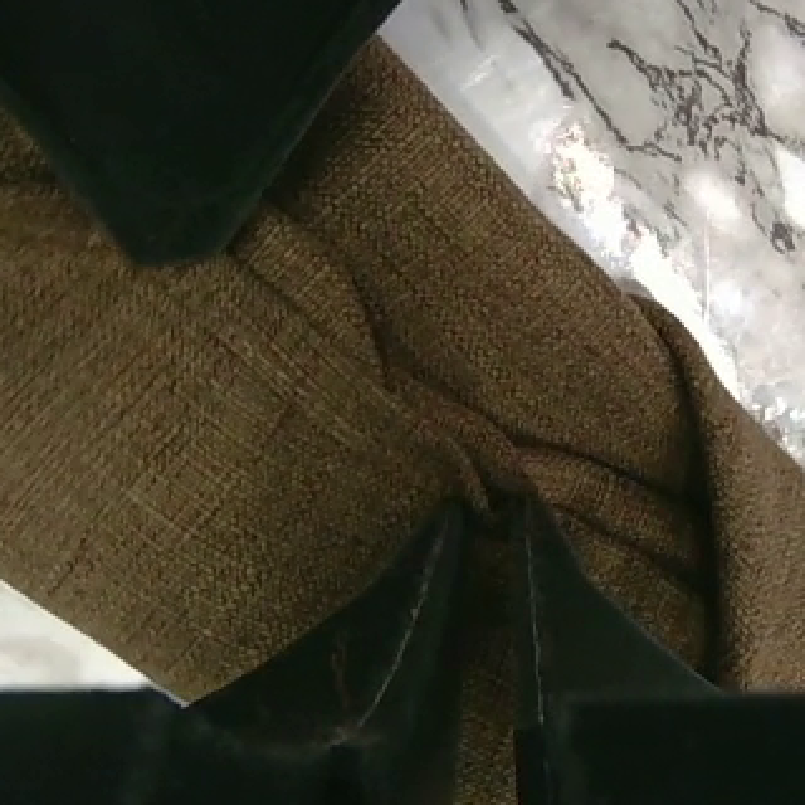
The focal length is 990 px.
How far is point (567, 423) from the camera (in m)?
0.150
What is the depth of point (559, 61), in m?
0.139
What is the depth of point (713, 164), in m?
0.146
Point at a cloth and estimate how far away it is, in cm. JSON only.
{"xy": [189, 456], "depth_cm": 13.8}
